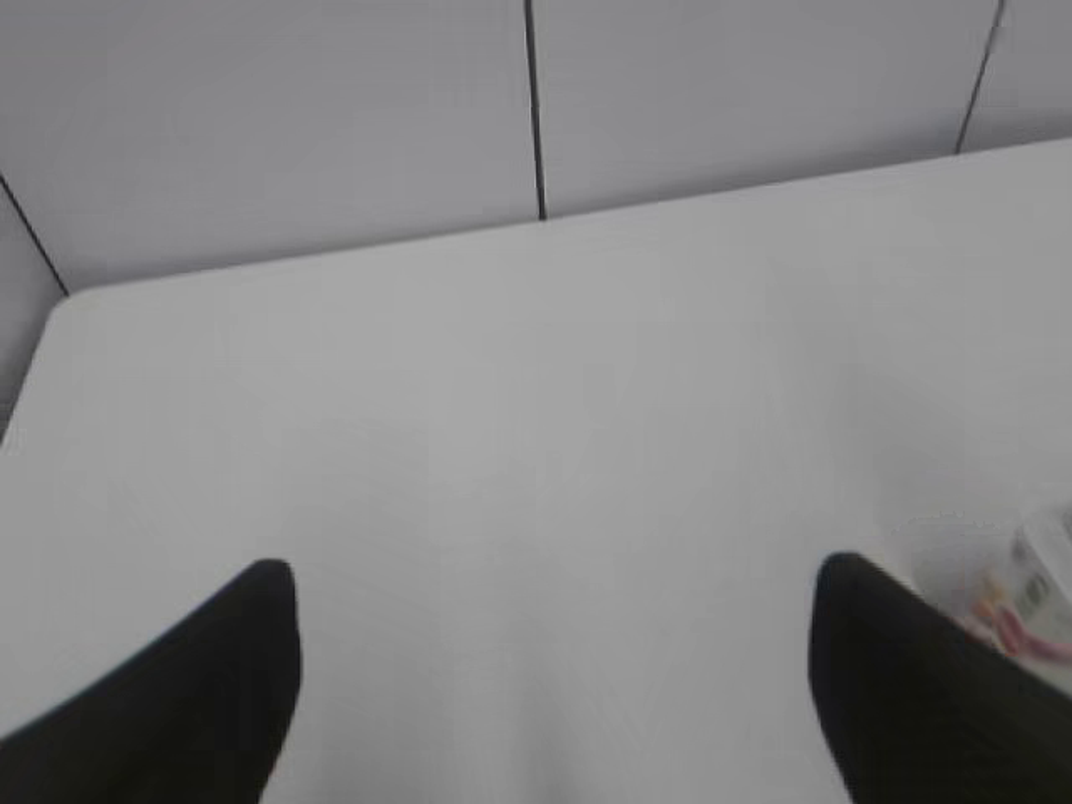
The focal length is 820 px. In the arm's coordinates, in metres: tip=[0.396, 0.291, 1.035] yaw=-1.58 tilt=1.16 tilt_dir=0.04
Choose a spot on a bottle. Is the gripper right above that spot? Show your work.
Bottle: at (1037, 588)
Where the gripper would land: below the image
Offset right in the image ~ 0.179 m
Offset up in the image ~ 0.124 m
Image right, in the arm's axes = (cos(yaw), sin(yaw)) = (cos(-1.58), sin(-1.58)) = (-0.009, -1.000)
Image up, in the arm's axes = (-sin(yaw), cos(yaw)) = (1.000, -0.009)
Move = offset right * image right + offset up * image up = 0.179 * (-0.009, -1.000) + 0.124 * (1.000, -0.009) = (0.122, -0.180) m
Goal = tip + move = (0.396, 0.291) + (0.122, -0.180) = (0.518, 0.111) m
Length of the move = sqrt(0.122**2 + (-0.180)**2) = 0.217 m
Lined up (within 0.02 m)? 0.217 >= 0.02, so no
